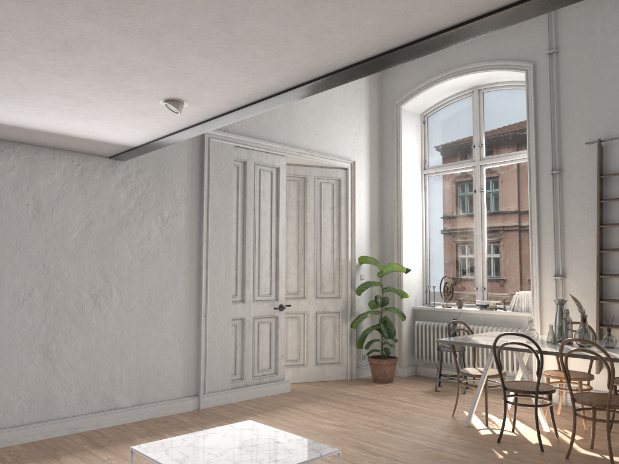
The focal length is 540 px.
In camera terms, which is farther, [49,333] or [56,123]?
[49,333]

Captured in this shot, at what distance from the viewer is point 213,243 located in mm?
5728

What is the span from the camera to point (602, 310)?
18.0 feet

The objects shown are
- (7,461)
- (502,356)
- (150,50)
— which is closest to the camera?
(150,50)

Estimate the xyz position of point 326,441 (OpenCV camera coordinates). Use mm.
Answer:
(143, 1696, 4439)

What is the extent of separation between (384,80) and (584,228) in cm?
354

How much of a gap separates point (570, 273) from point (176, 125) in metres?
4.38

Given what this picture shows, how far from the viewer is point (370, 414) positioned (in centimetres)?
529

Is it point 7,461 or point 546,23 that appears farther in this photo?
point 546,23

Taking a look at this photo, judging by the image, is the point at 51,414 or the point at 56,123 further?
the point at 51,414

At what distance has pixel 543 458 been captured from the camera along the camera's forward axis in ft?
13.2

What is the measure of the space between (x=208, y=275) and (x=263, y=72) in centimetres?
317

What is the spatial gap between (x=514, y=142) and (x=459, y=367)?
299cm

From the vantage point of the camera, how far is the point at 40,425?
14.6 ft

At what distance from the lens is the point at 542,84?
20.0 ft

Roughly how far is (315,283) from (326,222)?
2.68 feet

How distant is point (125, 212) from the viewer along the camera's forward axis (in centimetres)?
508

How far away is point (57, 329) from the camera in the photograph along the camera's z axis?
4.61 metres

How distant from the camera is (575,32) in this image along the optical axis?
585 cm

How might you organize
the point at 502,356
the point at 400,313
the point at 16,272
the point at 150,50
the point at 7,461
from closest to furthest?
the point at 150,50 → the point at 7,461 → the point at 16,272 → the point at 502,356 → the point at 400,313

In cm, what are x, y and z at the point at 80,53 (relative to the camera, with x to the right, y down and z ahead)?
(-113, -90, 264)

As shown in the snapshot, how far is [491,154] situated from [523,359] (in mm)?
2909

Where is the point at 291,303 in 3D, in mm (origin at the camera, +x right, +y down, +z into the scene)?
(-236, 858, 6861)
